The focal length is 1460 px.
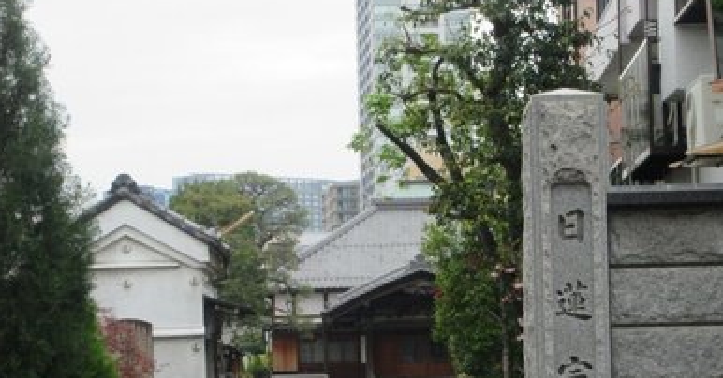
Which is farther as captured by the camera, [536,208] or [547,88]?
[547,88]

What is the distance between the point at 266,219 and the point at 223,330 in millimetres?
31682

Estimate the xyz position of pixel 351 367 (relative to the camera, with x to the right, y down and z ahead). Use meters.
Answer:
(-0.41, 7.15, 58.14)

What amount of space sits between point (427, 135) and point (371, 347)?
40655 mm

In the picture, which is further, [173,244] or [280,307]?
[280,307]

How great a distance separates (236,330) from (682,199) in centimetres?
3058

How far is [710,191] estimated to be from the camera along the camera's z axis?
9161 millimetres

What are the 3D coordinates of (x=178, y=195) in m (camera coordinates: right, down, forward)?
(-8.36, 0.30, 66.86)

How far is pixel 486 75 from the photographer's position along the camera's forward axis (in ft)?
52.4

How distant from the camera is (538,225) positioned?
29.9ft

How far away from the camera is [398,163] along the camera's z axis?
57.4 feet

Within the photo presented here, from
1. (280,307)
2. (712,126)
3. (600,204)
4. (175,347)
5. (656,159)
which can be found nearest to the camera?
(600,204)

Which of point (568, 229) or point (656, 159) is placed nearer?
point (568, 229)

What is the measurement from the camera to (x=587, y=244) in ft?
29.7

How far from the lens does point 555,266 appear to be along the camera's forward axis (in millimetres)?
9043

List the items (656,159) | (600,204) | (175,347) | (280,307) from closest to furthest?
1. (600,204)
2. (656,159)
3. (175,347)
4. (280,307)

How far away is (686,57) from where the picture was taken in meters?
18.3

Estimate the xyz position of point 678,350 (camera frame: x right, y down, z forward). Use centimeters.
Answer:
(200, 102, 918)

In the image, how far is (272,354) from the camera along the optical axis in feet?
194

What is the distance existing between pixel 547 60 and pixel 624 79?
603 centimetres

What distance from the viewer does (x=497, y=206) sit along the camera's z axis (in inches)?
620

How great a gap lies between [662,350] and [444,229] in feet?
28.3

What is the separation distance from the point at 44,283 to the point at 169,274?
38.1 feet
